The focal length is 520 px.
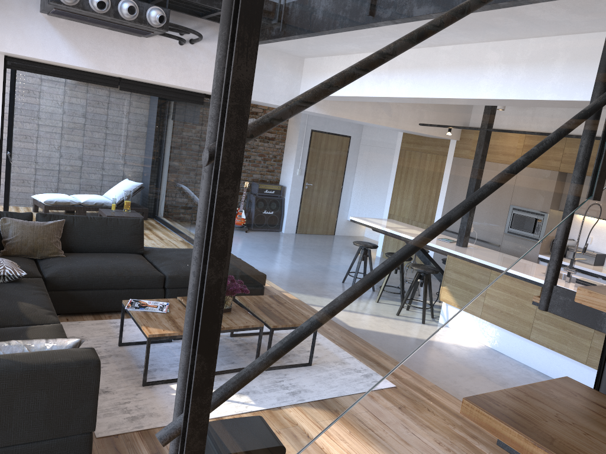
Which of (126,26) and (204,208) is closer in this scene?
(204,208)

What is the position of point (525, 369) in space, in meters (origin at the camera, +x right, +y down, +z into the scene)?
(2.20, 1.33, 5.19)

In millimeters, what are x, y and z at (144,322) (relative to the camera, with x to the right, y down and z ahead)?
(-1036, 572, 3433)

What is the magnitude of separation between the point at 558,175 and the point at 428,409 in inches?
117

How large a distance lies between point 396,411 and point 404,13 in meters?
3.22

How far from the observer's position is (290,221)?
0.67 metres

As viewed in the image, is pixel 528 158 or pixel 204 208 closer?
pixel 204 208

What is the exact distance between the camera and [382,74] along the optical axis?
697mm

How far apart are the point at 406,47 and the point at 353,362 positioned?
0.46 metres

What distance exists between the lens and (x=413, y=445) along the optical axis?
3.13 meters

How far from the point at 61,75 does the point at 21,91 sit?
2.83ft

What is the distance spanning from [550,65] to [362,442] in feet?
8.73

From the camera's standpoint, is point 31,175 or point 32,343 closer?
point 32,343

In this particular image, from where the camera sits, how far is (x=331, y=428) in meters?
3.17

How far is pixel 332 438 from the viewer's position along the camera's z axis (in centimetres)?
306

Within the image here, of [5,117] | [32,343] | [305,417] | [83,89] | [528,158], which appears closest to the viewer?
[305,417]

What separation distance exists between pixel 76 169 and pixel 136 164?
70cm

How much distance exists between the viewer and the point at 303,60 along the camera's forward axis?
0.63 m

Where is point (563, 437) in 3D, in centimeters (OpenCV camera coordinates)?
(39, 30, 78)

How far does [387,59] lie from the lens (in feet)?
2.29

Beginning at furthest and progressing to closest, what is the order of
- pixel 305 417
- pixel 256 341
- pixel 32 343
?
pixel 32 343 → pixel 305 417 → pixel 256 341

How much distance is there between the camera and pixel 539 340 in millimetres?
5114

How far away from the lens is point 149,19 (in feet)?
15.5
